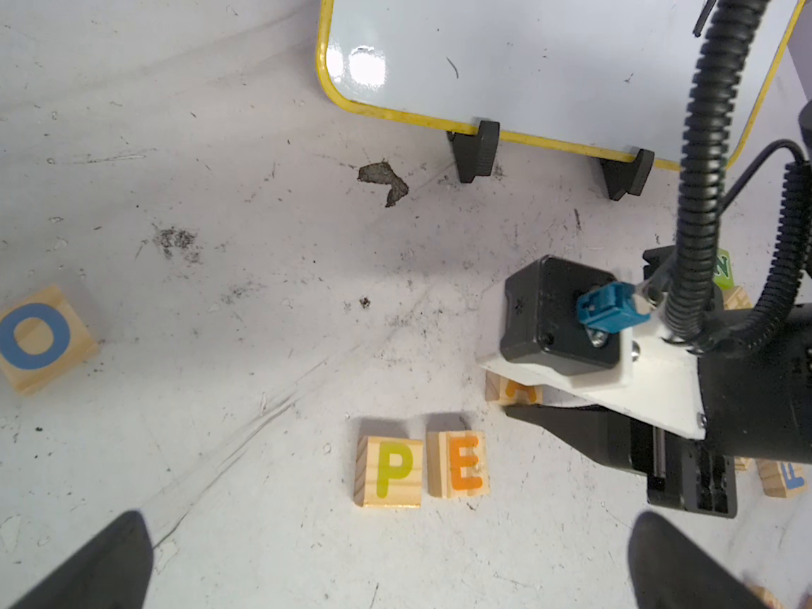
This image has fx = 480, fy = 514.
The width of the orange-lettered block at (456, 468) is 31 mm.
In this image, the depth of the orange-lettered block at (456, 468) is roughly 244 mm.
